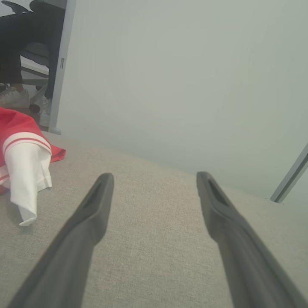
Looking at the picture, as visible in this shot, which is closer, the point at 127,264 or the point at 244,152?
the point at 127,264

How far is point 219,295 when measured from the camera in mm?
251

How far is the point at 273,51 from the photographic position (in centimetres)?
70.9

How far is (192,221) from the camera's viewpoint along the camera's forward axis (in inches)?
14.06

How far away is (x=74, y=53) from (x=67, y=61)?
0.041 m

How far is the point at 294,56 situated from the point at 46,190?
84.9cm

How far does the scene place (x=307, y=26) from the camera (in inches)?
26.56

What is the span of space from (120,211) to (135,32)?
0.633m

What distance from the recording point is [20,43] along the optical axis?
4.507 feet

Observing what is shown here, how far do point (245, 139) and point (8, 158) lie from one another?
79.1 centimetres

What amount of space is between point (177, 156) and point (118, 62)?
420 mm

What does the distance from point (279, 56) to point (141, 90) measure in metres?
0.490

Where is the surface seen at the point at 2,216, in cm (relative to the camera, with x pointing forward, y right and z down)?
(26.1, -19.0, 7.8)

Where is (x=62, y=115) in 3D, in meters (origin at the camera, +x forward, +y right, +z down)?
(0.852, -0.363, -0.152)

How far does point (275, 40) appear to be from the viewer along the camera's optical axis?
69.7 centimetres

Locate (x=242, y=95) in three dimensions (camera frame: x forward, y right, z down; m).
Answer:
(0.771, 0.326, -0.213)

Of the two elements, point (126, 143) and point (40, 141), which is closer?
point (40, 141)

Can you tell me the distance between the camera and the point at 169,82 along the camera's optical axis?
2.535ft

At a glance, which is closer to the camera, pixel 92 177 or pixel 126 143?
pixel 92 177

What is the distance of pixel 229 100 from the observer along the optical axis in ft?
2.563

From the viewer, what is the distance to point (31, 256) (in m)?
0.226

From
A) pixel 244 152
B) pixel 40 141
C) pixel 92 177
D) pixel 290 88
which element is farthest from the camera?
pixel 244 152

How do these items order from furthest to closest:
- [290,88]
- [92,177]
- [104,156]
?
[290,88]
[104,156]
[92,177]
